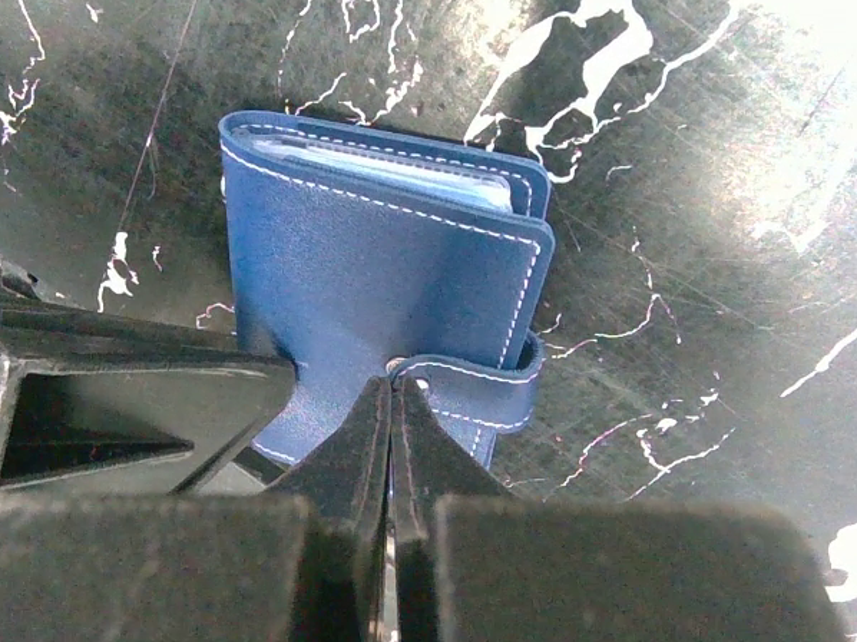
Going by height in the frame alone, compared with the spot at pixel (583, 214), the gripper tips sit lower.
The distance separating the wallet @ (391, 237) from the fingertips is 3.7 centimeters.
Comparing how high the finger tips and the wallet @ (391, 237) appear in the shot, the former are lower.
